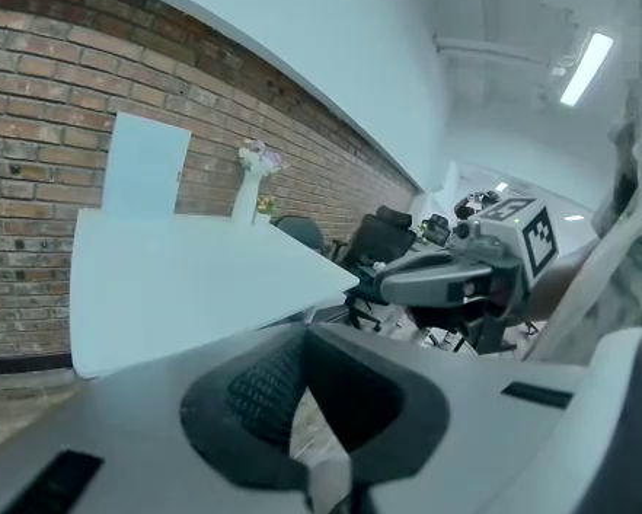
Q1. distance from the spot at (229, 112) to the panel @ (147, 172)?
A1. Approximately 0.39m.

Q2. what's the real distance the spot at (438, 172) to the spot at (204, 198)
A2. Approximately 3.61m.

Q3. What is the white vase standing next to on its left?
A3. a white rectangular panel

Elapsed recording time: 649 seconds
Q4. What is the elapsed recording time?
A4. 649 seconds

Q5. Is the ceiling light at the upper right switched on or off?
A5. switched on

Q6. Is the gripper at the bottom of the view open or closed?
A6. The gripper's fingers look closed at their tips.

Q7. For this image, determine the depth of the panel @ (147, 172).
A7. Approximately 0.54m.

